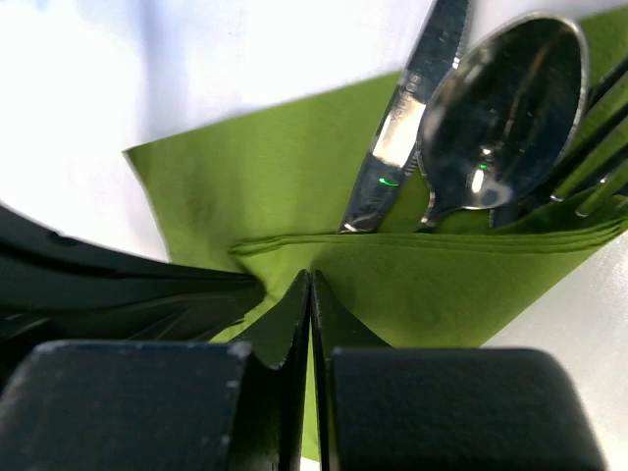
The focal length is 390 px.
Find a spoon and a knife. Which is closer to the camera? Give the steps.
Spoon: at (497, 127), depth ≈ 9.8 cm
Knife: at (391, 161), depth ≈ 12.2 cm
Comparison: 9.8 < 12.2
Closer: spoon
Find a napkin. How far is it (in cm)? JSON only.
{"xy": [249, 190], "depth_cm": 16.5}
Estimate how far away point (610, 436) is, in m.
0.116
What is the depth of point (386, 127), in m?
0.120
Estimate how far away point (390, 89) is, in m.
0.118
